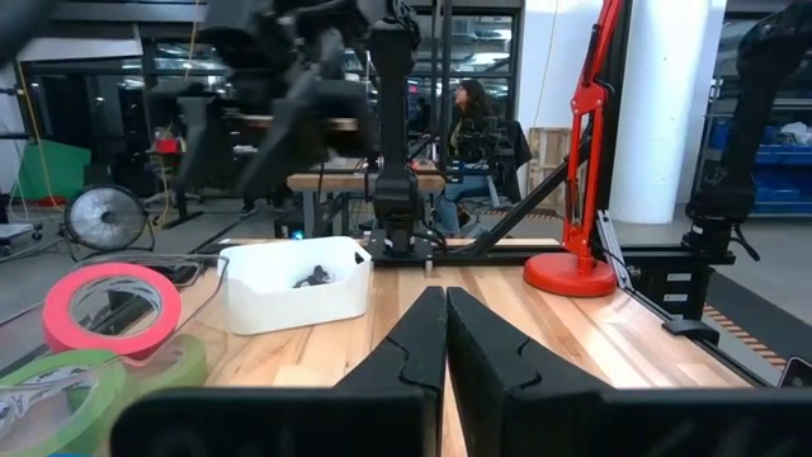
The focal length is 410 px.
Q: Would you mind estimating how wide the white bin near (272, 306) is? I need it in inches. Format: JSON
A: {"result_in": 7}
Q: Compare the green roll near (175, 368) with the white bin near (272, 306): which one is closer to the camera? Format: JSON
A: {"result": "green roll"}
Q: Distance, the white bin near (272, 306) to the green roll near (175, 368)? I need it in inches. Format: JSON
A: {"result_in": 5}
